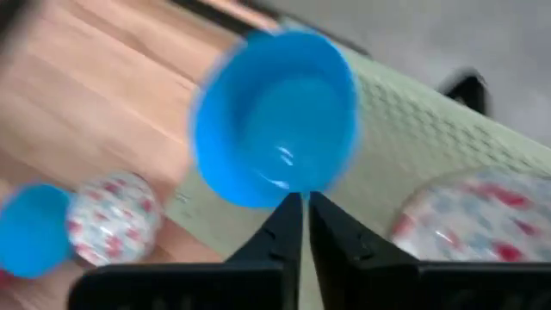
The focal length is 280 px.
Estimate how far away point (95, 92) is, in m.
0.45
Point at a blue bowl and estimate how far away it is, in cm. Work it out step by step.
Pixel: (35, 244)
Opposite edges: (36, 184), (36, 276)
Apparent size = 276 − 184 = 92 px
Physical size ≈ 12.1 cm
Depth = focal length × physical size / apparent size = 280 × 12.1 / 92 = 36.8 cm
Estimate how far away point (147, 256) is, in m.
0.39
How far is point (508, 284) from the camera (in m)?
0.04
